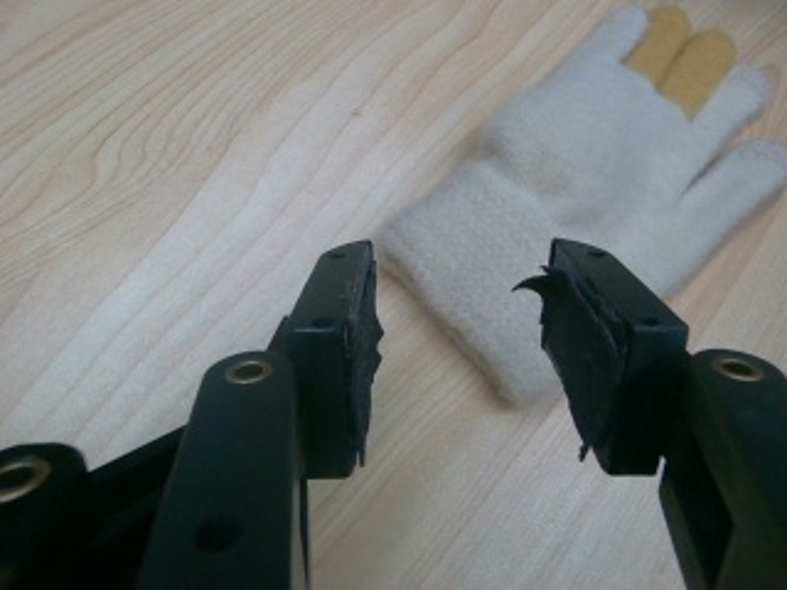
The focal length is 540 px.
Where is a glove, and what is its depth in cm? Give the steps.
Position in the image: (601, 168)
Endpoints: (512, 102), (679, 287)
Apparent size = sqrt((679 - 512)^2 + (287 - 102)^2) = 249 px
Actual size: about 9.1 cm
Depth = focal length * actual size / apparent size = 540 * 9.1 / 249 = 19.7 cm
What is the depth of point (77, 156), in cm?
18.3
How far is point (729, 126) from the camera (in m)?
0.225
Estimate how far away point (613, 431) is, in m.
0.082
